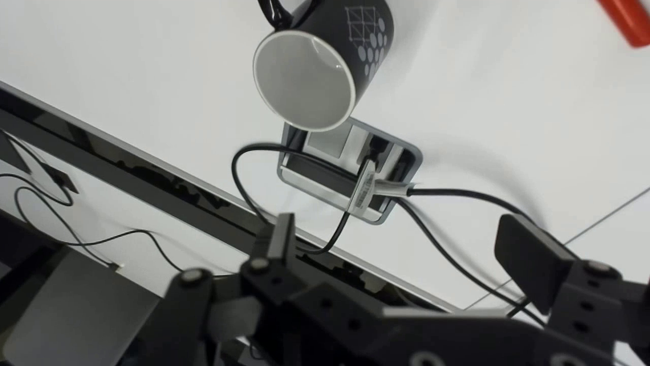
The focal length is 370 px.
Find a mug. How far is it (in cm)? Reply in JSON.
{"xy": [319, 57], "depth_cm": 34.2}
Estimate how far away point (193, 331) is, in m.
0.086
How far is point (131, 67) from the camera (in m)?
0.488
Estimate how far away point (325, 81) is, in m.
0.334
